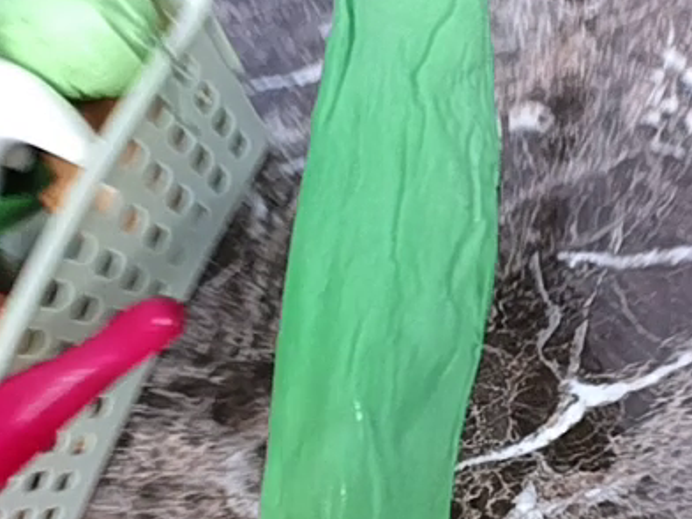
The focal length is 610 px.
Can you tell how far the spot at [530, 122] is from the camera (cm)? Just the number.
21.3
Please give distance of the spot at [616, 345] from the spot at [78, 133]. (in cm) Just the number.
17.8
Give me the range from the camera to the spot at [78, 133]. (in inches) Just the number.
6.4
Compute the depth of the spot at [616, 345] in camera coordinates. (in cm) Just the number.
18.0
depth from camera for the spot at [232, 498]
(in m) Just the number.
0.193
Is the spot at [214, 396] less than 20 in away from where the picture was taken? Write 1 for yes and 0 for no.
1
